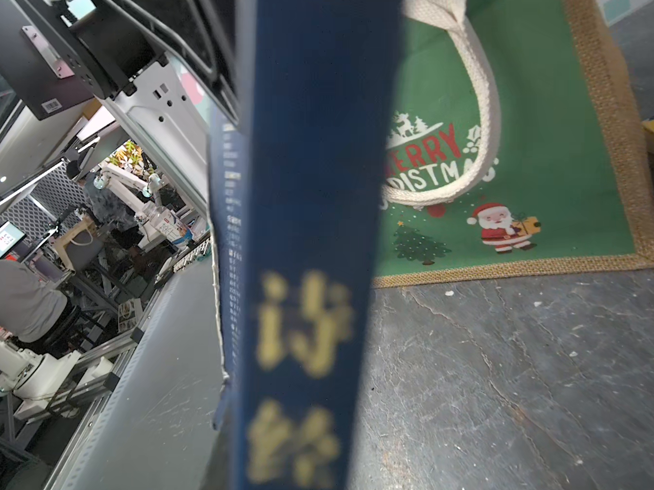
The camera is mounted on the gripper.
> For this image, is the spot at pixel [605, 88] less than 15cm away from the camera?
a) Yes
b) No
b)
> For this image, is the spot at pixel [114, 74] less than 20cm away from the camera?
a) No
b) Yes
a)
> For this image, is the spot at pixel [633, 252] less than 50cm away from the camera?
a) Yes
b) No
a)
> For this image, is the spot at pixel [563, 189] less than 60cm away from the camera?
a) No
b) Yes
b)
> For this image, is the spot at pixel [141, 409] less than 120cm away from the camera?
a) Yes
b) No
a)
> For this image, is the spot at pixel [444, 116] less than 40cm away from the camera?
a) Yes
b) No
a)
